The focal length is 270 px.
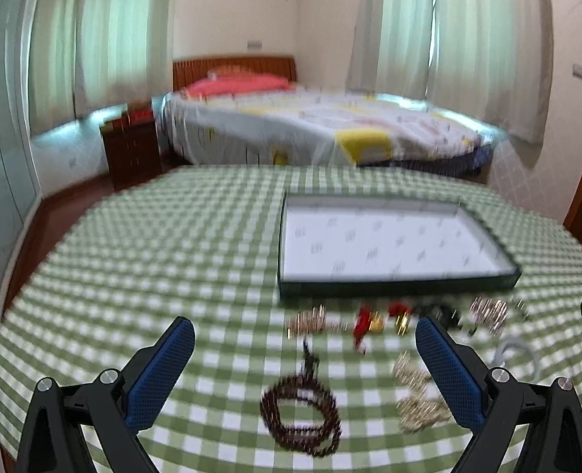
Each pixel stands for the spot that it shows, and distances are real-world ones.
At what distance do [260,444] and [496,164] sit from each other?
195.6 cm

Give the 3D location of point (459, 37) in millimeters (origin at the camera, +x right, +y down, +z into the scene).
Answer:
(1077, -1334, 1129)

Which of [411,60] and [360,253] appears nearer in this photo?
[360,253]

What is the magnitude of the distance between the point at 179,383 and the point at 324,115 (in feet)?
3.059

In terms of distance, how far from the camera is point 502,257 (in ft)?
1.009

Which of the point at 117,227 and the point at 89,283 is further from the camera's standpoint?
the point at 117,227

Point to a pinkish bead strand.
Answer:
[310,325]

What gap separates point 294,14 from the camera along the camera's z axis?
7.399 feet

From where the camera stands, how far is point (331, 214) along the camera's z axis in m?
0.437

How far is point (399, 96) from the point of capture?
169.7 centimetres

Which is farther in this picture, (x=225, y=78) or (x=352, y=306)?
(x=225, y=78)

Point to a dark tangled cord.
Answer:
(443, 314)

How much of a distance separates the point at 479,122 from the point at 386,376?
179.1cm

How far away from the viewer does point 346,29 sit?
189.4 cm

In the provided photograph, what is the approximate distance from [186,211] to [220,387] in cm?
33.1

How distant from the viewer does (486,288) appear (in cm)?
27.7

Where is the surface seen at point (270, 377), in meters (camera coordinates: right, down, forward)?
(-0.019, 0.122, 0.210)

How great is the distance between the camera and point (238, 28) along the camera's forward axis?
2.063m

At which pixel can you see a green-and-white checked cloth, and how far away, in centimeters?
(166,268), 32.5 centimeters

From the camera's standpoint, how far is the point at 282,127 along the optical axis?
789mm
